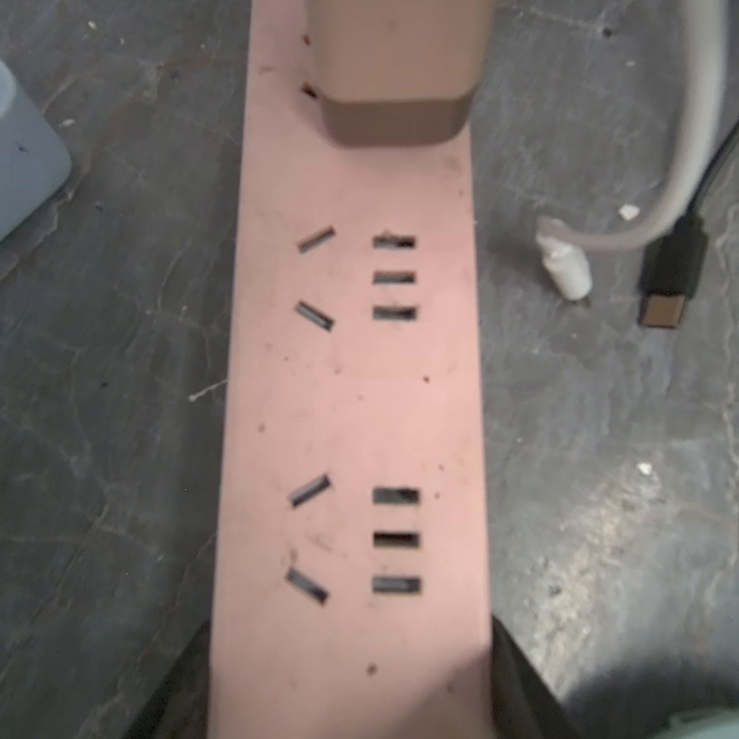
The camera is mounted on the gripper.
Operator: the move, not forward, that aims the claw at the pink power strip near (348,383) in cm?
Robot: Along its own axes, the gripper should go toward the pink power strip near (348,383) by 0.0 centimeters to the right and 4.5 centimeters up.
Operator: What advance is still needed to bring the fingertips level with the pink power strip near (348,383) in cm?
Robot: Depth-wise, along the approach, the pink power strip near (348,383) lies in front of the fingers by 1.2 centimeters.
